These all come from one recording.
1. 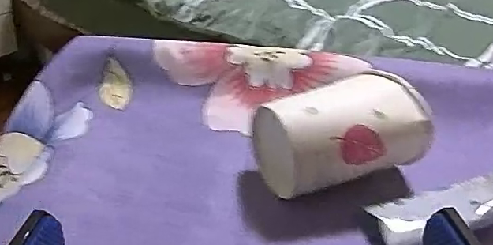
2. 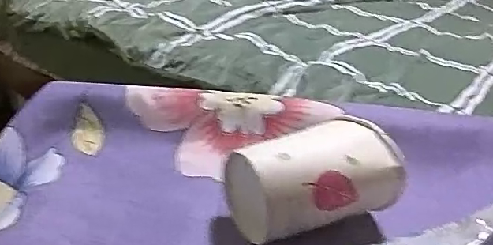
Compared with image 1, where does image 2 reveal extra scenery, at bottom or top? top
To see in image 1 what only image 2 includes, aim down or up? up
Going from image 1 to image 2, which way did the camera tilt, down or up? up
